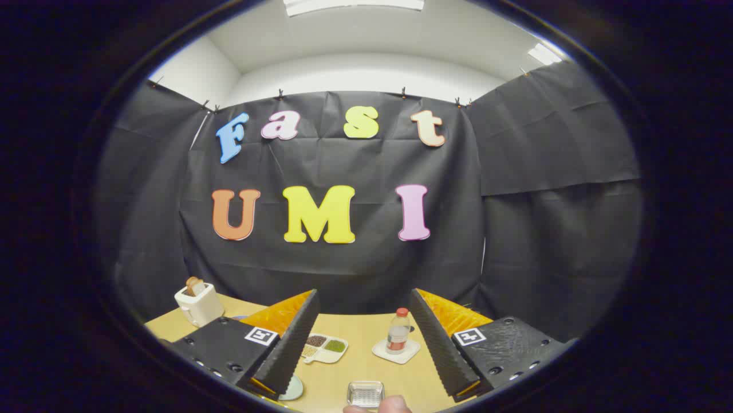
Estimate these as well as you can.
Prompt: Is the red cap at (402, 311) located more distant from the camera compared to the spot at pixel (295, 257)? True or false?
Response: False

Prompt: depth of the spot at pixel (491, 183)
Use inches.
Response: 32.0 inches

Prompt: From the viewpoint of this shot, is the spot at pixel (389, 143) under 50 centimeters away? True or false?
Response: False

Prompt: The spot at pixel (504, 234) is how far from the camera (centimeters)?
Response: 72.7 centimeters

